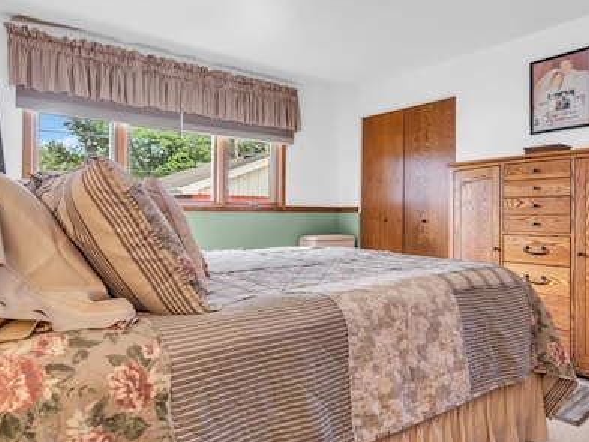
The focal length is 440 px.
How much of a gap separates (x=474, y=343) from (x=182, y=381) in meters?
1.05

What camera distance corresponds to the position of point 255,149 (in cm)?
457

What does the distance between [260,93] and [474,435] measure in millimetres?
3646

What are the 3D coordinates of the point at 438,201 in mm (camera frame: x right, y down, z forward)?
(1388, -187, 4084)

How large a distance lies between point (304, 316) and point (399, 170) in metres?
3.55

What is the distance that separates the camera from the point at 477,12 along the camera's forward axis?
2.98 m

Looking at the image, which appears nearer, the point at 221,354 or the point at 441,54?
the point at 221,354

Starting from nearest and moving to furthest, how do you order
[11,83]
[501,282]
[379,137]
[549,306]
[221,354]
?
[221,354], [501,282], [549,306], [11,83], [379,137]

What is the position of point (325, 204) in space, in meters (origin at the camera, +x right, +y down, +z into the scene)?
(0.38, -0.19, 5.00)

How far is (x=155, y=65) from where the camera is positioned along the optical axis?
12.5 feet

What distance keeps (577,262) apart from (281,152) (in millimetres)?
3010

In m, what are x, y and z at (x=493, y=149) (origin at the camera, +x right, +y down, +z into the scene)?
(1.70, -0.61, 3.58)

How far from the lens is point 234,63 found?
13.7 feet

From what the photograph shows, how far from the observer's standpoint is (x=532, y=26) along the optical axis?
10.3 ft

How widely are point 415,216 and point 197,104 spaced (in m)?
2.34

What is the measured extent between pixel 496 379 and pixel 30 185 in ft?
5.57

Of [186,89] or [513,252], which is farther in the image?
[186,89]

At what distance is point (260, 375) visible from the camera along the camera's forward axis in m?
1.03

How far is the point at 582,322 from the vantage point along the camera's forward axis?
2.52 meters

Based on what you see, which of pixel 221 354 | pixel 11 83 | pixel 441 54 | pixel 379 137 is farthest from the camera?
pixel 379 137

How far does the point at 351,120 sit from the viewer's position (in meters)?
5.00

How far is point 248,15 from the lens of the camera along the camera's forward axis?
3155mm

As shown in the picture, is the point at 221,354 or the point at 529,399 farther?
the point at 529,399
